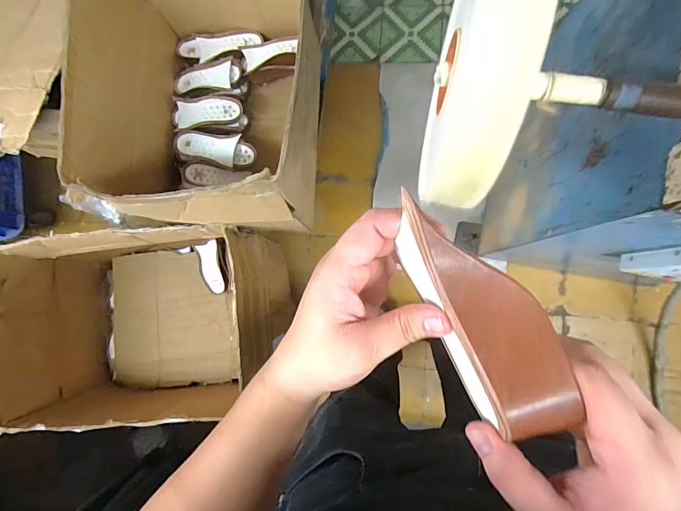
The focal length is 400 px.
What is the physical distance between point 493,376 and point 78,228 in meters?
1.568

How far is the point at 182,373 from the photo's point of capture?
1.254m

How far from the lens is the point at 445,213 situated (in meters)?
1.315

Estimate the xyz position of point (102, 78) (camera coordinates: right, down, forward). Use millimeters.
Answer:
(-469, -348, 756)

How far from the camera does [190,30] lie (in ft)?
3.249

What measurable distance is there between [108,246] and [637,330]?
5.120 ft

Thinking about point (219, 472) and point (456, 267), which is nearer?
point (456, 267)

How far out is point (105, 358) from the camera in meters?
1.273

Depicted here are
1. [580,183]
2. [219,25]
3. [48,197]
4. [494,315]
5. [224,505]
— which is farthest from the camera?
[48,197]

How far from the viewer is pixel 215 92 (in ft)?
3.263

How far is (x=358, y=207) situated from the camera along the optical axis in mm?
1355

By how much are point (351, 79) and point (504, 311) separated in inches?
50.20

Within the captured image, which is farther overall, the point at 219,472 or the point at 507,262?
the point at 507,262

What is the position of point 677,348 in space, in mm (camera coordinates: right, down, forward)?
(1027, 284, 1299)

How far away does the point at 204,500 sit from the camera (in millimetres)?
296

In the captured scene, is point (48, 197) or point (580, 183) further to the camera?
point (48, 197)

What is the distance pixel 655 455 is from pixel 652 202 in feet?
1.316

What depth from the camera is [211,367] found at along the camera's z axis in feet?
4.130

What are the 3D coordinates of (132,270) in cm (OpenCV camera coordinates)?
(-70.9, 5.2, 131.4)

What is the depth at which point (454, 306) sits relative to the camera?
0.845ft

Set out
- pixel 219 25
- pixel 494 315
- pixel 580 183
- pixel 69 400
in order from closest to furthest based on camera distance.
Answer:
pixel 494 315
pixel 580 183
pixel 219 25
pixel 69 400

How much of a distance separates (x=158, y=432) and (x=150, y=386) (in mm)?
175

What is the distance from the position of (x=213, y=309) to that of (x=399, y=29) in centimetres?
114.5
